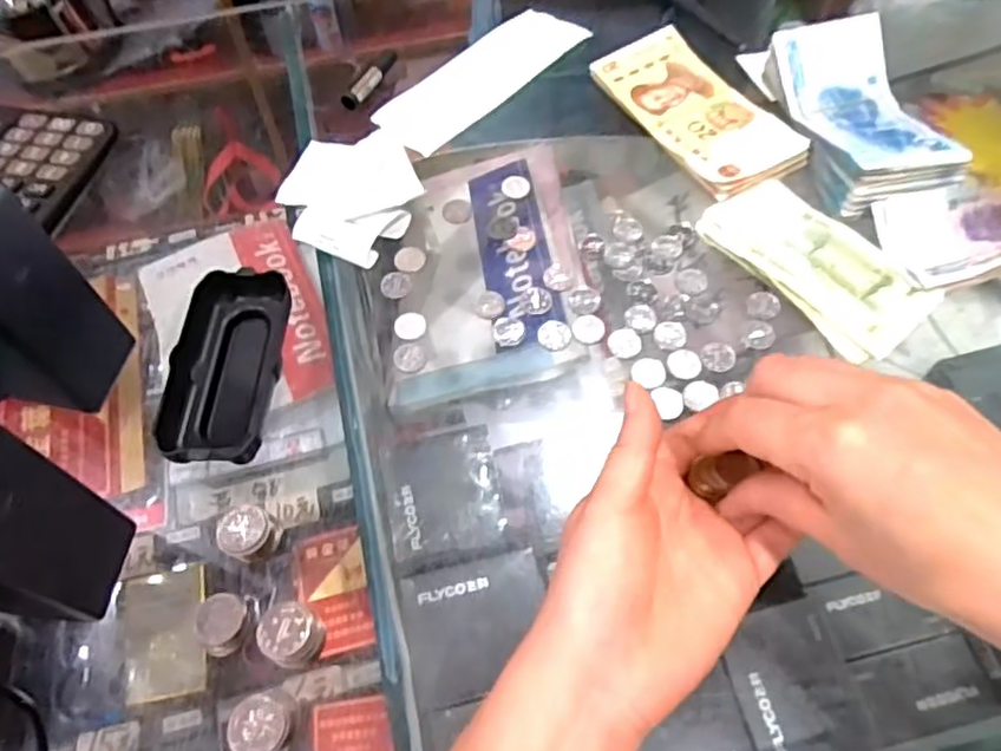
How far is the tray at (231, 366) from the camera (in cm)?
39.0
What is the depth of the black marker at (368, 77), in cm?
51.2
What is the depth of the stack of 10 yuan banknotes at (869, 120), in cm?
46.6
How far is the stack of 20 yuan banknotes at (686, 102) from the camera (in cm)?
48.9
